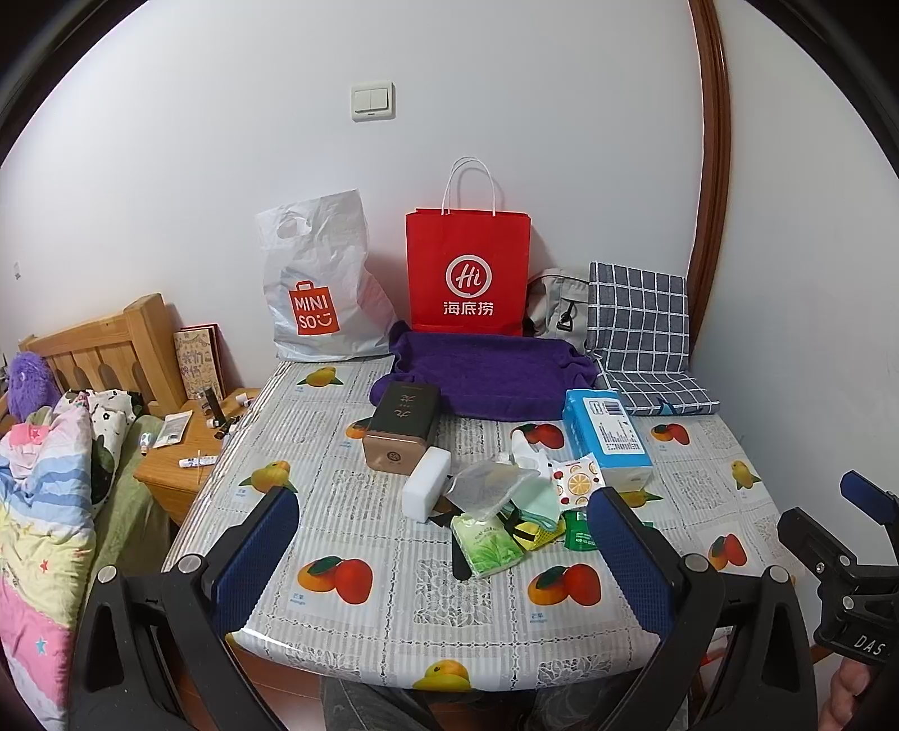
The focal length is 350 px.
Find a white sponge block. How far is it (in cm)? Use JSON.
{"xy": [422, 488], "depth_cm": 36.3}
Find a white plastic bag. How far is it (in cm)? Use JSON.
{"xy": [329, 308], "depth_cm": 56.4}
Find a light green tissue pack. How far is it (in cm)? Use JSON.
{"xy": [488, 549], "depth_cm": 32.4}
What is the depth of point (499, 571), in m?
0.32
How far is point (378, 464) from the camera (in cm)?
44.0
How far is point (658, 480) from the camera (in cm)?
42.4
